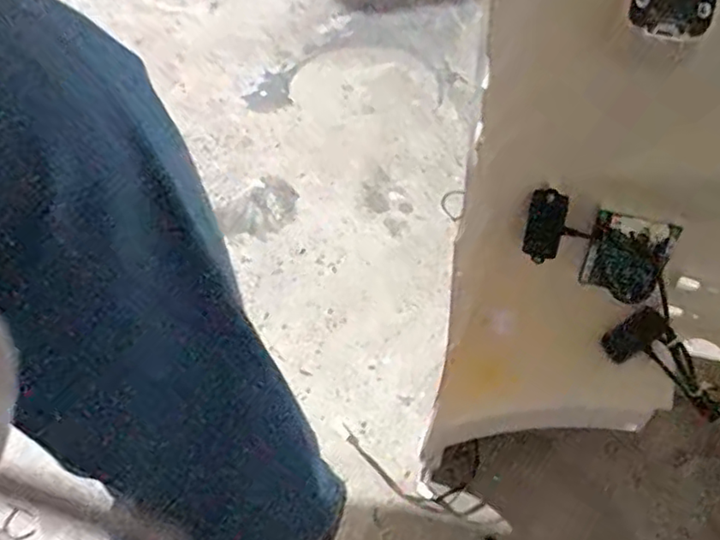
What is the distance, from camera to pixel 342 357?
0.74 m

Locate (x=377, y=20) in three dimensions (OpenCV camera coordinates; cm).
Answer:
(3.5, -44.7, 113.2)

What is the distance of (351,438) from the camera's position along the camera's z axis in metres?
0.68

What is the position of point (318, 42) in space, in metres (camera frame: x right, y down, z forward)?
(-0.068, -0.398, 1.122)

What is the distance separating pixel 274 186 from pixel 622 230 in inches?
22.67

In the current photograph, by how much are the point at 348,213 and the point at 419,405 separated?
1.023ft

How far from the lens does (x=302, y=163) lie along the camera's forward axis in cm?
95.3

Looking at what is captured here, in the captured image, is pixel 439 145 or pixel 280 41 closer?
pixel 439 145

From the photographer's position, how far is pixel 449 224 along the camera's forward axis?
0.84 meters

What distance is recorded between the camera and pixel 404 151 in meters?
0.94

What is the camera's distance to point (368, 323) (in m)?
0.77

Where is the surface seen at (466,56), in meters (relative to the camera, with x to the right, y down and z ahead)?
(0.182, -0.363, 1.048)

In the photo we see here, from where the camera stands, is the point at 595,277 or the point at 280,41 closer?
the point at 595,277

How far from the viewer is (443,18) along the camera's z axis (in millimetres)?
1125

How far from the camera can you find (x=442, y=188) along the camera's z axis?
2.908ft

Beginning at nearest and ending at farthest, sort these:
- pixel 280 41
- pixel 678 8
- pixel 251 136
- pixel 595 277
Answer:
pixel 678 8 < pixel 595 277 < pixel 251 136 < pixel 280 41

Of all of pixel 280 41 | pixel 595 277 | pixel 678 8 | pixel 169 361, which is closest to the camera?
pixel 678 8

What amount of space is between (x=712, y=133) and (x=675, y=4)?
9.5 cm

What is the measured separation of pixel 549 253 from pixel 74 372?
344 millimetres

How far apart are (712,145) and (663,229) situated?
0.319ft

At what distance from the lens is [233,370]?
0.38 metres

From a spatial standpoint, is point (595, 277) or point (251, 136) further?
point (251, 136)
